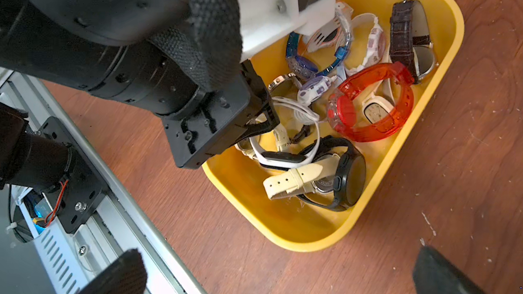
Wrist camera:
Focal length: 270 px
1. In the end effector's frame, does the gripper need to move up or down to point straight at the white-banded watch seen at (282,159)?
down
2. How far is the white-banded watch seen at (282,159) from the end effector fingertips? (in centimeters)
16.1 centimeters
